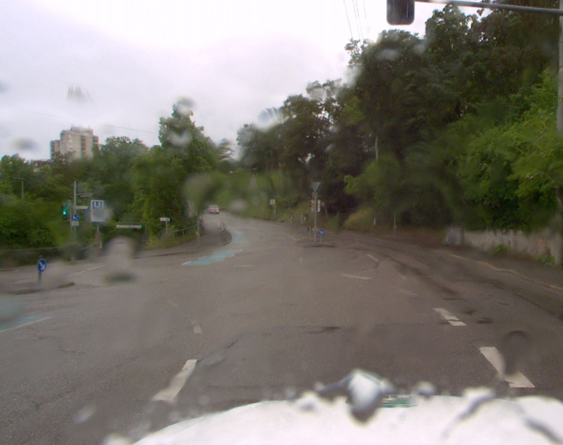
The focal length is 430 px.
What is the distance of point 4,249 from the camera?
27.4 meters

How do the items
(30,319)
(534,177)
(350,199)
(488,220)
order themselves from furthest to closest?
(350,199)
(488,220)
(534,177)
(30,319)

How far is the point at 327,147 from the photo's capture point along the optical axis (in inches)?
2291

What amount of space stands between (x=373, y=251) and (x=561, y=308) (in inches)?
619

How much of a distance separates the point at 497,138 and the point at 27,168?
75.1m

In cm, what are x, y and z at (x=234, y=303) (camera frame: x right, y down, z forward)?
(-89, 172, 965)

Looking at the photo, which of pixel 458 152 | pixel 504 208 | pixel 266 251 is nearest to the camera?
pixel 504 208

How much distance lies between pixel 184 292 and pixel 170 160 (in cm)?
2901

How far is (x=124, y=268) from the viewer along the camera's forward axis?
21.6 meters

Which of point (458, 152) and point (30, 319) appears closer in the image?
point (30, 319)

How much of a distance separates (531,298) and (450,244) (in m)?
18.2

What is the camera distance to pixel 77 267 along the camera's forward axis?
76.3 ft

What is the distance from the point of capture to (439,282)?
1125 cm

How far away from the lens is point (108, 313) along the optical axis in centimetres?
970

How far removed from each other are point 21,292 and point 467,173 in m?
18.5

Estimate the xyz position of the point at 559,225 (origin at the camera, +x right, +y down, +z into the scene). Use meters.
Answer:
(9.65, 0.08, 13.35)

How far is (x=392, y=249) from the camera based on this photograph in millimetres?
24216

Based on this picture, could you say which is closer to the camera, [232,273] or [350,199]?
[232,273]

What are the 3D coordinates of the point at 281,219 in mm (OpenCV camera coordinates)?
(601, -483, 67168)

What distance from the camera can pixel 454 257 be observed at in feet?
60.8

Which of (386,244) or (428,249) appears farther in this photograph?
(386,244)

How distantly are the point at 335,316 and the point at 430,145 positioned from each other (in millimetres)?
25564

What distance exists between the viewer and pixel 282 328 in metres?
7.16
